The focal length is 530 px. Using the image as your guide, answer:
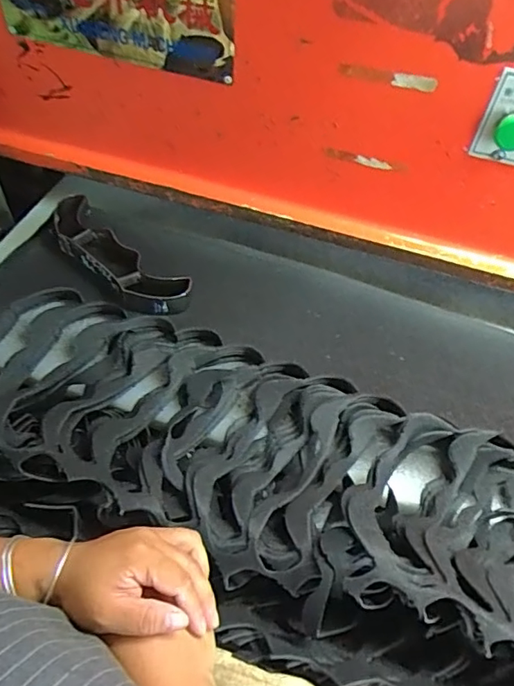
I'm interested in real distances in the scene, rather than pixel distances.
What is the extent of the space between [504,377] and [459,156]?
257 mm

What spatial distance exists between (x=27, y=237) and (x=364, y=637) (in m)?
0.593

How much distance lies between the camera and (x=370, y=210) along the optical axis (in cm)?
64.8

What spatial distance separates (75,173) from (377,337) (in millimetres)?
445

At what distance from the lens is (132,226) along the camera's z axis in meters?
0.730

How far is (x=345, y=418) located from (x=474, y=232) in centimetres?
27.8

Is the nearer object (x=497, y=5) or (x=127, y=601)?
(x=127, y=601)

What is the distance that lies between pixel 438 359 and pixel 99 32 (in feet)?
1.710

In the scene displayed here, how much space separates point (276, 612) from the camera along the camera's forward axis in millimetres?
475

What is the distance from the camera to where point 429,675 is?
0.440 metres

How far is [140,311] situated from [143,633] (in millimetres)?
351

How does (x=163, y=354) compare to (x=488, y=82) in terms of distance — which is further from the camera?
(x=163, y=354)

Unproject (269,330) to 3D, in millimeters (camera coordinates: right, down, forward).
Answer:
(15, -15, 634)

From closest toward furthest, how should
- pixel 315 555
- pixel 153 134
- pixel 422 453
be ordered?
1. pixel 315 555
2. pixel 422 453
3. pixel 153 134

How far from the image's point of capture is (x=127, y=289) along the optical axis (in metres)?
0.618

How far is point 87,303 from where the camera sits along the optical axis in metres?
0.621

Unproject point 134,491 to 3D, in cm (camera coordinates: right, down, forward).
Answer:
(-11.1, 13.4, 47.6)

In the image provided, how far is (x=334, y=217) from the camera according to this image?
66.2cm

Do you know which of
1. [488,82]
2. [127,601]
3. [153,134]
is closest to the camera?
[127,601]

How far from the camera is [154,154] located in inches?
26.23

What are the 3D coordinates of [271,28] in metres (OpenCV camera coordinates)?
(0.014, -0.312, 0.523)

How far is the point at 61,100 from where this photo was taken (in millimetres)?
634

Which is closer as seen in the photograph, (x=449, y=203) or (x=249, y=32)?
(x=249, y=32)
